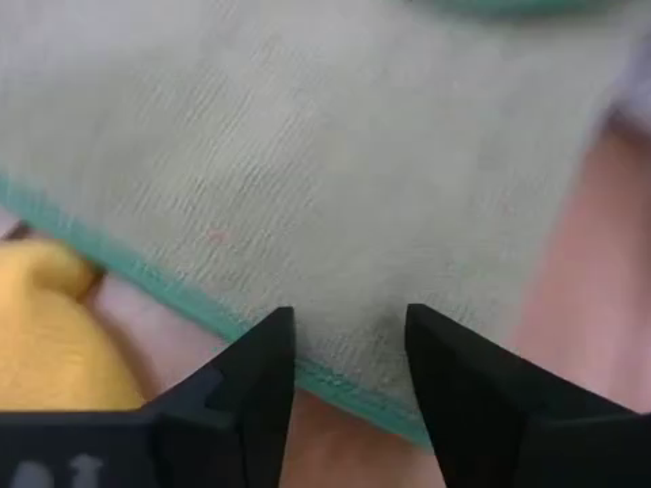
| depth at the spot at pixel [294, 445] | 11.1 centimeters |
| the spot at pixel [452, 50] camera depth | 14.5 centimeters |
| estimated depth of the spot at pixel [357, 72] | 13.9 centimeters |
